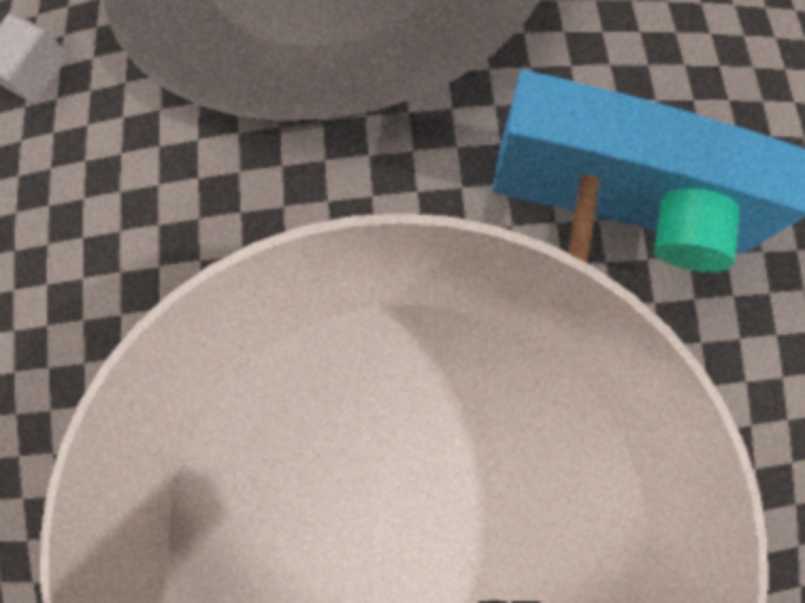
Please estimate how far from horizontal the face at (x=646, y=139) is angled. About 0 deg.
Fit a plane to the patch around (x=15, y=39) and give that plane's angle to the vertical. About 89 deg.
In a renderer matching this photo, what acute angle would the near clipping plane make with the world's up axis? About 79 deg.
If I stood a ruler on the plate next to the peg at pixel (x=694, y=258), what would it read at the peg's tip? About 2 centimeters.
